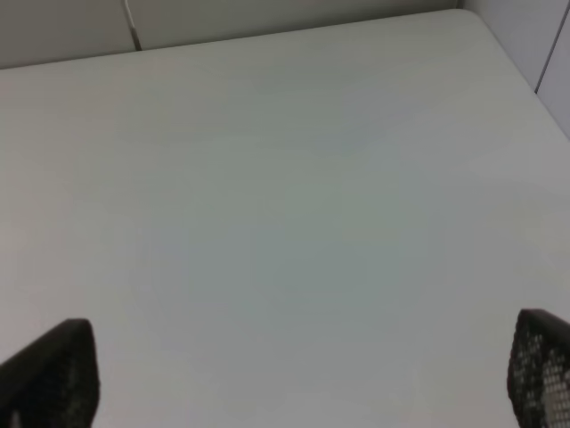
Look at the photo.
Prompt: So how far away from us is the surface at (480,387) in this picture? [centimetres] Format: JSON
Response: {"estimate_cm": 37.9}

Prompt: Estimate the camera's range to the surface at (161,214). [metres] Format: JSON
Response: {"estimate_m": 0.494}

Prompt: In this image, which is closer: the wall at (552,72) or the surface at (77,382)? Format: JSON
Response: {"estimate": "surface at (77,382)"}

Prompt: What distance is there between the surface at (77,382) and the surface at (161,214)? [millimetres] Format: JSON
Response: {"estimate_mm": 400}

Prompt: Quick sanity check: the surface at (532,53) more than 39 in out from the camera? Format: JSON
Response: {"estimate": false}

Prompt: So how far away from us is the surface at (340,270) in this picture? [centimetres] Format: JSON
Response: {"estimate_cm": 44.6}

